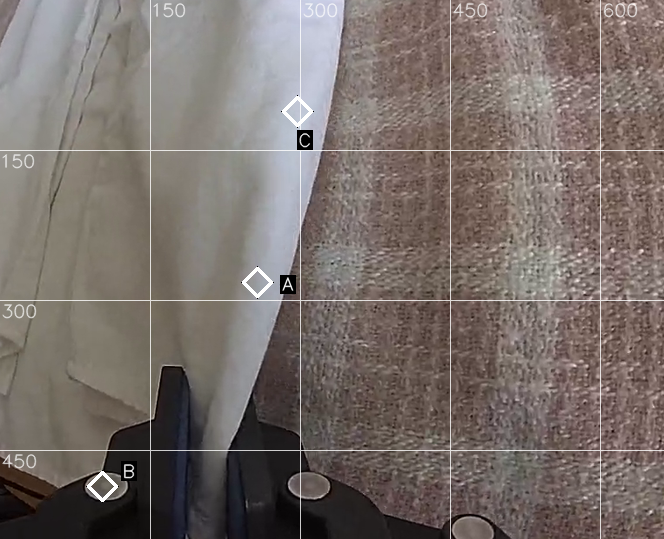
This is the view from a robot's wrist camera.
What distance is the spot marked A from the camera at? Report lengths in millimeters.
114 mm.
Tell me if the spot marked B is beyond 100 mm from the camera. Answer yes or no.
No.
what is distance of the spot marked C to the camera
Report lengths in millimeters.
121 mm.
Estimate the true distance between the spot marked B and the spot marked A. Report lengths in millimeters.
55 mm.
